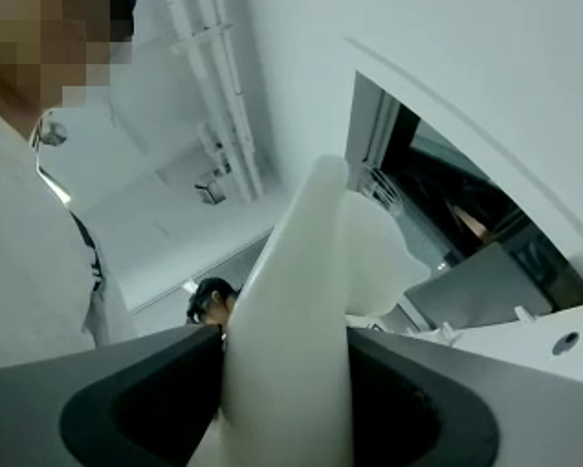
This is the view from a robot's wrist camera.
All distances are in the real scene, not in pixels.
line length point column 242, row 178 to point column 453, row 19:
2.48 metres
depth of point column 242, row 178:
2.82 metres
measured depth of point column 453, row 19:
0.53 metres
